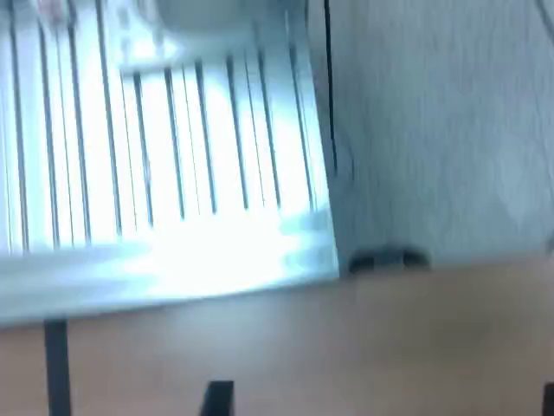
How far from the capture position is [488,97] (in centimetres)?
127.8

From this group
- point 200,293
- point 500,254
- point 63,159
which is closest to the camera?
point 200,293

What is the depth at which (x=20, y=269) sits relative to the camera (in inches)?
19.51

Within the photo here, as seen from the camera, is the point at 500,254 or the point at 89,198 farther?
the point at 500,254

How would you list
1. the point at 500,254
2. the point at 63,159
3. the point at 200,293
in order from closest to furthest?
the point at 200,293
the point at 63,159
the point at 500,254

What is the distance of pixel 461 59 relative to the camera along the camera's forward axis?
1.295 metres

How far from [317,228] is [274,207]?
0.043m

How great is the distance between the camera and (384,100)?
129.7 cm

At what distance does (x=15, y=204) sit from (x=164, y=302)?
0.173 m

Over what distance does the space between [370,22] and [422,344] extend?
1014mm

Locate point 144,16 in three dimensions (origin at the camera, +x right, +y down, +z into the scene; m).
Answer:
(-0.119, -0.174, 0.481)

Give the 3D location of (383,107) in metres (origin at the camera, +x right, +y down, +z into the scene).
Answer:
(0.263, -0.250, 1.295)

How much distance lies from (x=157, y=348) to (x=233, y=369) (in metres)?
0.078

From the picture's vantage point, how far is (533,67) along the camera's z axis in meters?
1.281

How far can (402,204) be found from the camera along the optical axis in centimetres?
126.2

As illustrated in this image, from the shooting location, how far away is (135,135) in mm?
502

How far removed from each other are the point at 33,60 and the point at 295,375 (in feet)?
1.308

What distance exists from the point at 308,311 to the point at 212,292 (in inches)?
4.04

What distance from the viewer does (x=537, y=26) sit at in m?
1.294

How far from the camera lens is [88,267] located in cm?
48.8

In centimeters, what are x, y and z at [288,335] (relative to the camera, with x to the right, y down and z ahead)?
(1.2, 12.3, 51.8)

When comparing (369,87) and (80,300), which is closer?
(80,300)

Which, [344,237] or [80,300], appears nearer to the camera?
[80,300]
